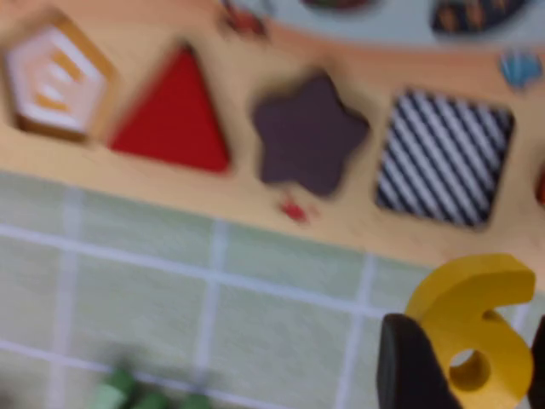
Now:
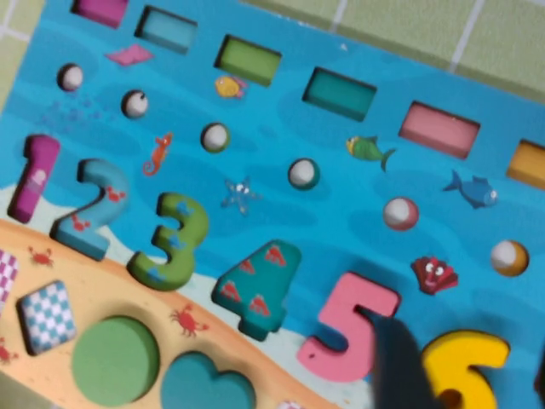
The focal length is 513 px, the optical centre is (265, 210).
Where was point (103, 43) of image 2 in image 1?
out of view
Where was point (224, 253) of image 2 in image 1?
out of view
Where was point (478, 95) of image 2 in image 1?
out of view
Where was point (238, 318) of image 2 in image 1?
out of view
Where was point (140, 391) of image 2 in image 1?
out of view
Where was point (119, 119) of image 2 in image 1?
out of view
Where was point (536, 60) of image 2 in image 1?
out of view
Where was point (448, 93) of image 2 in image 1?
out of view
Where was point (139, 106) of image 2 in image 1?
out of view
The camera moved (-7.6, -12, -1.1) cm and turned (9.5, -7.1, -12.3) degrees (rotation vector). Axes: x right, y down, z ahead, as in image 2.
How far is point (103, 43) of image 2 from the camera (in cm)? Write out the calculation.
In image 1: out of view, so can't triangulate
Estimated depth ≈ 21.6 cm
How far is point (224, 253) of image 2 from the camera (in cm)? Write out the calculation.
In image 1: out of view, so can't triangulate
Estimated depth ≈ 19.6 cm
